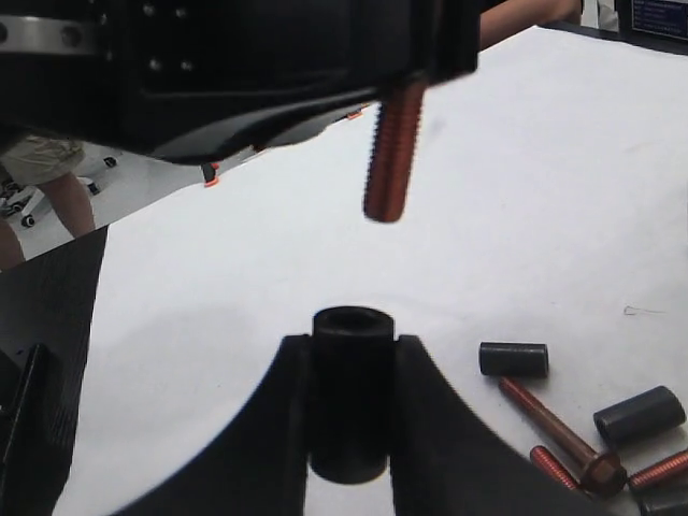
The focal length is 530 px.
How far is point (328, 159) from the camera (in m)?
0.593
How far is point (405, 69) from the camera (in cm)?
9.9
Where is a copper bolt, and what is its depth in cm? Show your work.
Location: (400, 110)
Edges: (380, 222), (405, 86)
Size in pixels = √((405 − 380)² + (222 − 86)²) = 138 px
Real size ≈ 2.7 cm
Distance = focal length × real size ÷ size in pixels = 530 × 2.7 ÷ 138 = 10.4 cm
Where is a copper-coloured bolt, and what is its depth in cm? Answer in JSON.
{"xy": [543, 457], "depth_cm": 24.3}
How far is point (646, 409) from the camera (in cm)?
23.4
